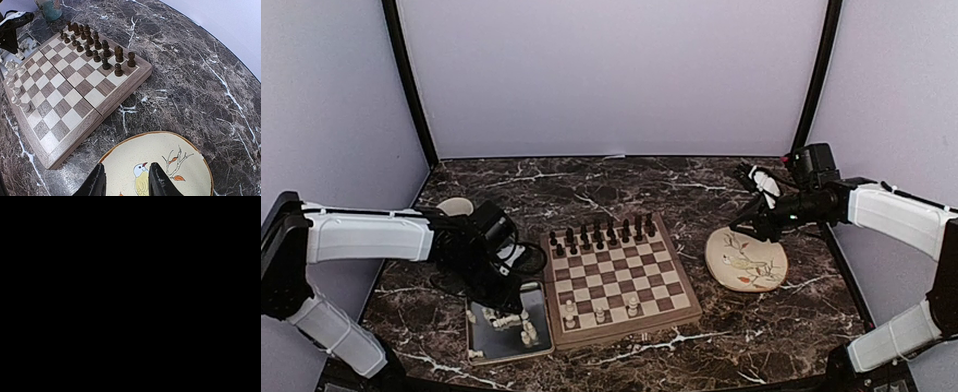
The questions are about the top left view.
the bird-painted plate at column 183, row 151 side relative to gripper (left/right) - right
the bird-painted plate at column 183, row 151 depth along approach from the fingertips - 90 millimetres
